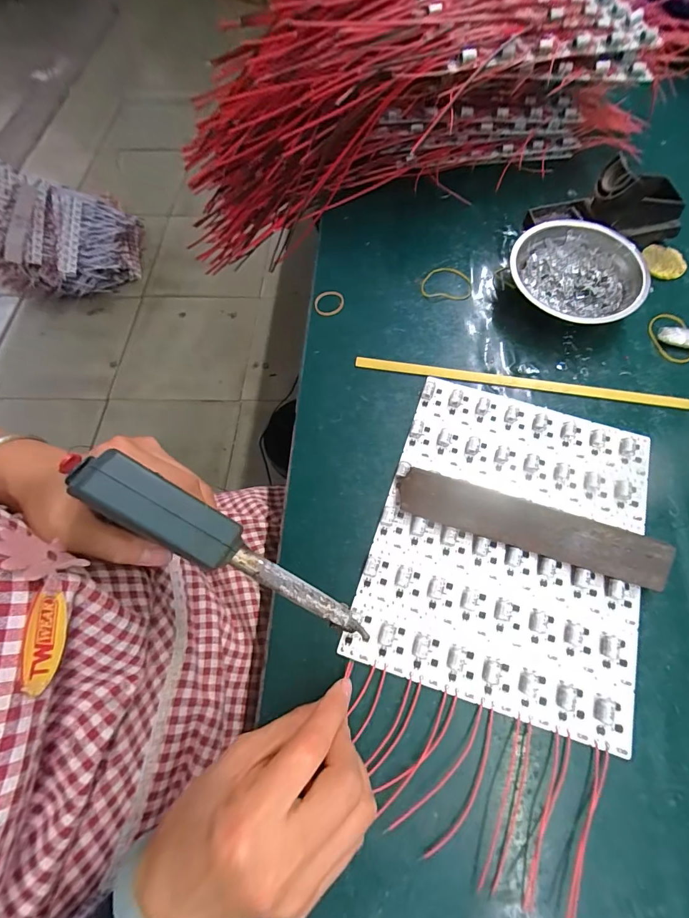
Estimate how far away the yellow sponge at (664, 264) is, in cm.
41.9
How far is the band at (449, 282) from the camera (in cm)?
40.5
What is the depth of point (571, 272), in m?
0.36
